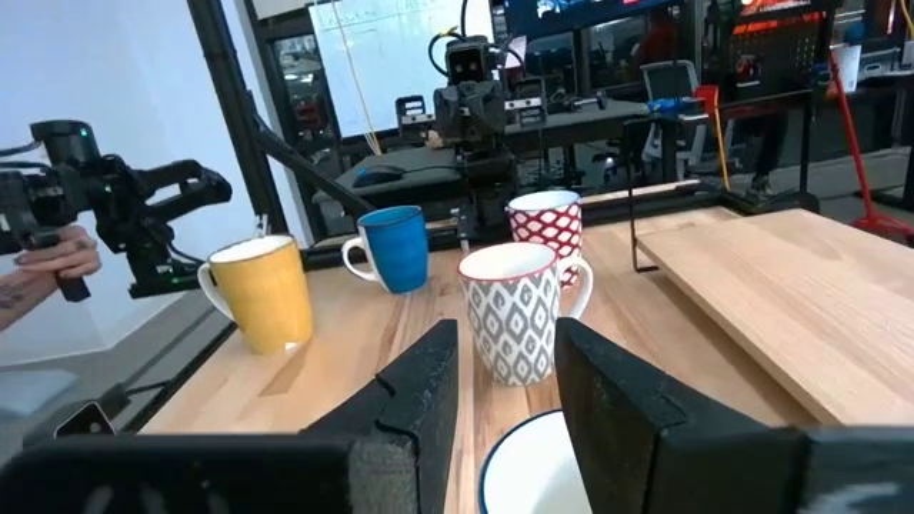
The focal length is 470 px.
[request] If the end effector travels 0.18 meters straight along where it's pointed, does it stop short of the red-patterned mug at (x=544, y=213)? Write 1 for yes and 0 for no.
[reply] 1
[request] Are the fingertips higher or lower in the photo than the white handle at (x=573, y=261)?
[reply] lower
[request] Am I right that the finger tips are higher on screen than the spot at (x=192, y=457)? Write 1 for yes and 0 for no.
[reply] 1
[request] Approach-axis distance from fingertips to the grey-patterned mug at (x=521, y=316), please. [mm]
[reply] 229 millimeters
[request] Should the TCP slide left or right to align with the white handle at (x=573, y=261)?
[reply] right
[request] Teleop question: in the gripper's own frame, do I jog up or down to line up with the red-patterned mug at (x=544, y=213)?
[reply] down
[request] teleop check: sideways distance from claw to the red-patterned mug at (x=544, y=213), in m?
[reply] 0.075 meters to the right
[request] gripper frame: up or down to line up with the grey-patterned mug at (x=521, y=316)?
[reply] down
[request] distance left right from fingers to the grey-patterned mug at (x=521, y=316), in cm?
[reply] 3.3 centimeters to the right
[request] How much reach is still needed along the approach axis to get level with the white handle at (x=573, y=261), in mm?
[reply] 264 millimeters
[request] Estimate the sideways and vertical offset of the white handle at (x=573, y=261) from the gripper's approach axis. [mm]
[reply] 78 millimeters to the right and 82 millimeters down
